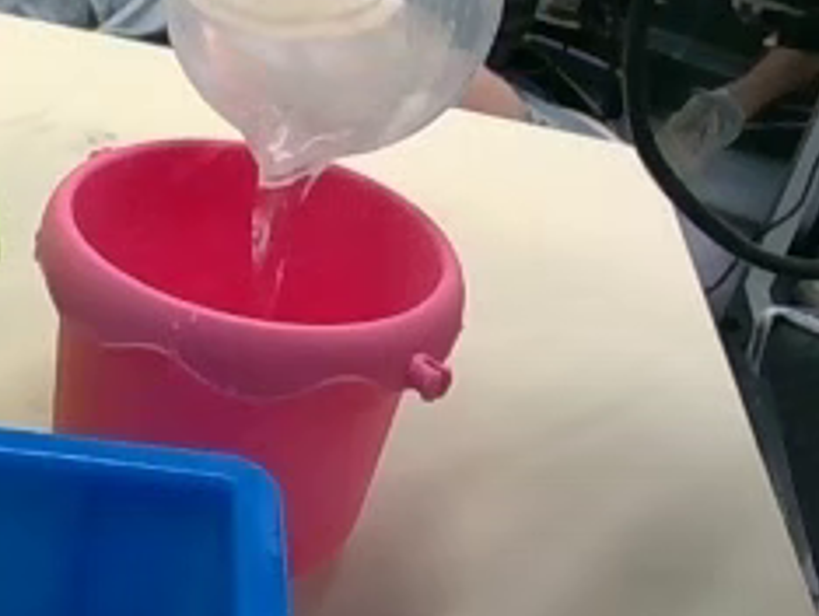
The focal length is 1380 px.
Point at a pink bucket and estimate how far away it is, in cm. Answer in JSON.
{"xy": [176, 351], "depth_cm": 31.6}
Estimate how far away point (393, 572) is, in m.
0.389
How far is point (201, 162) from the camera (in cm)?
38.9
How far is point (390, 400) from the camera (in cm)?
34.5
